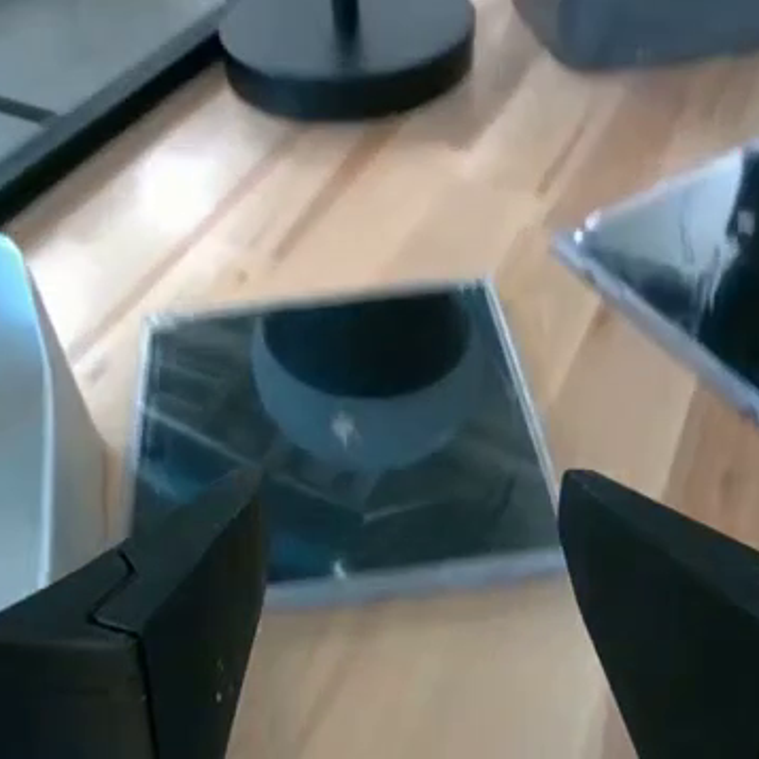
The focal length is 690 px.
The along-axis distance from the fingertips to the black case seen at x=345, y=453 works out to 5.6 inches.
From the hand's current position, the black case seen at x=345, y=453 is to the left.
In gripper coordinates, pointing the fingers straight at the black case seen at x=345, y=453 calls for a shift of 0.8 inches to the left and 2.3 inches down.
